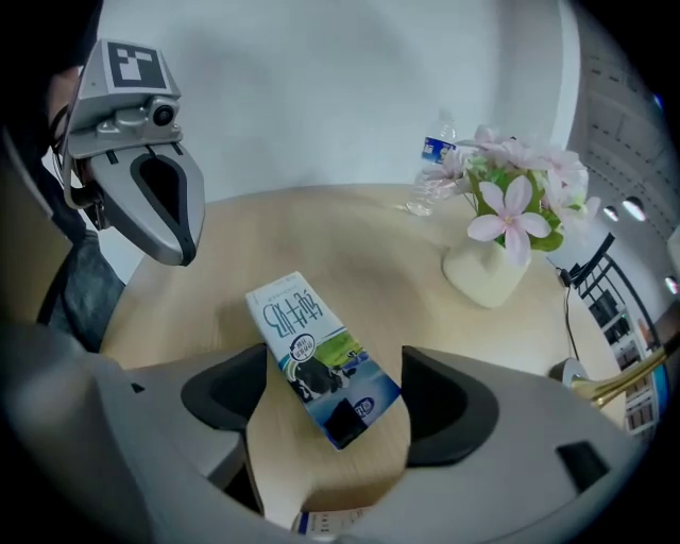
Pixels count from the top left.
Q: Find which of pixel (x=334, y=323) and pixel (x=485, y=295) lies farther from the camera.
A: pixel (x=485, y=295)
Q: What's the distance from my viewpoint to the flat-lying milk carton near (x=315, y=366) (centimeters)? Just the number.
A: 10.1
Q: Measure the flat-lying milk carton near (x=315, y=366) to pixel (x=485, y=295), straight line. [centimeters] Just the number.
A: 20.5
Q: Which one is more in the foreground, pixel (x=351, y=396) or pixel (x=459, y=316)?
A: pixel (x=351, y=396)
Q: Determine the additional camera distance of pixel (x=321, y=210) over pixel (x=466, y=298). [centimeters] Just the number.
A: 14.5
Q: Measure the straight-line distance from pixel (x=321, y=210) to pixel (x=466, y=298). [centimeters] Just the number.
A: 29.4
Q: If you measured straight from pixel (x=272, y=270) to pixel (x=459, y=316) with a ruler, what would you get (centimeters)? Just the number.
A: 23.3
